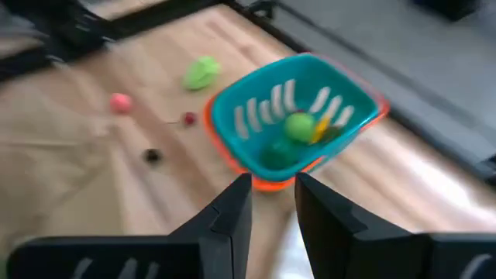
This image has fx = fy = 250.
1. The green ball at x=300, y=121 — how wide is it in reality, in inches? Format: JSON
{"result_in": 1.8}
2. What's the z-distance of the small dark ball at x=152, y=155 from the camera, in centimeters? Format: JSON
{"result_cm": 38.5}
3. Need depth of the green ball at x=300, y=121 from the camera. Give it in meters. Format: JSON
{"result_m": 0.396}
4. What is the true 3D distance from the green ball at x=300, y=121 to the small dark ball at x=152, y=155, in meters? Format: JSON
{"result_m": 0.234}
